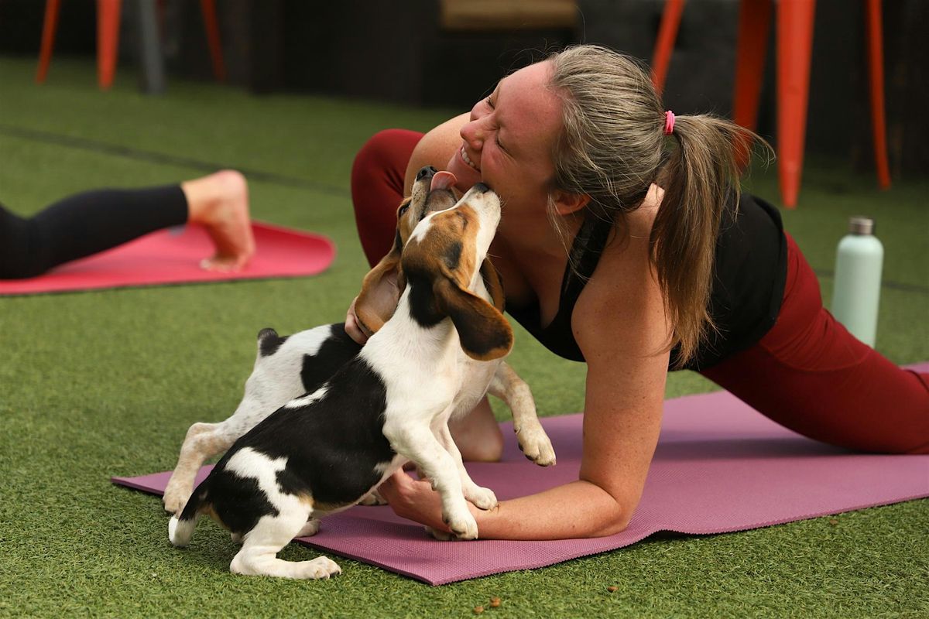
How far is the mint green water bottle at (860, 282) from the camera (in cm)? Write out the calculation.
Edge pixels: (863, 216), (852, 334)
Real size ~ 18.1 cm
Size in the image = sqrt((863 - 852)**2 + (334 - 216)**2) = 119 px
Focal length ~ 3020 px
Depth = focal length * real size / size in the image = 3020 * 18.1 / 119 = 459.3 cm
